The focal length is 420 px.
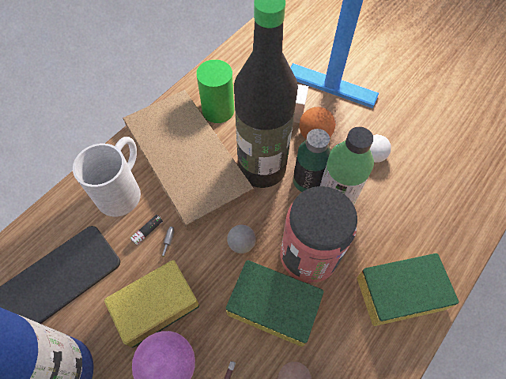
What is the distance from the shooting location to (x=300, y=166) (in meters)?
0.590

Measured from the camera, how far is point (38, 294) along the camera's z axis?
1.831 feet

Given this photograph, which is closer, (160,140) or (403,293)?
(403,293)

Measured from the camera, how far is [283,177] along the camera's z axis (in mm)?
653

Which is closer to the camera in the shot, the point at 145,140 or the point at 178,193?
the point at 178,193

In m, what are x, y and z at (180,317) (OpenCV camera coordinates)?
(-0.094, 0.166, 0.545)

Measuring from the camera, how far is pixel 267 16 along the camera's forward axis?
393mm

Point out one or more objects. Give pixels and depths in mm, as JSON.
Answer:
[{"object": "battery", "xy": [146, 230], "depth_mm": 596}, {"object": "mug", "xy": [103, 169], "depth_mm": 616}]

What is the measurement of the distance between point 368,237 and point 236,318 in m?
0.221

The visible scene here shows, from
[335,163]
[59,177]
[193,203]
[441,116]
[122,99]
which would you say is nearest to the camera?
[335,163]

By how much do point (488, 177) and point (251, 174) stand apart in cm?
37.0

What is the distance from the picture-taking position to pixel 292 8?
0.833 meters

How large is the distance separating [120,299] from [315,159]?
30.9 centimetres

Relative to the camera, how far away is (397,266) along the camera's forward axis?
546mm

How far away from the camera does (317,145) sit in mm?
545

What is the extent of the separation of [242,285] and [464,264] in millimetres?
315

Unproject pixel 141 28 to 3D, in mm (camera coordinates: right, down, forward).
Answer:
(-464, -673, 1758)

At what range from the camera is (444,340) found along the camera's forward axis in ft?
3.888
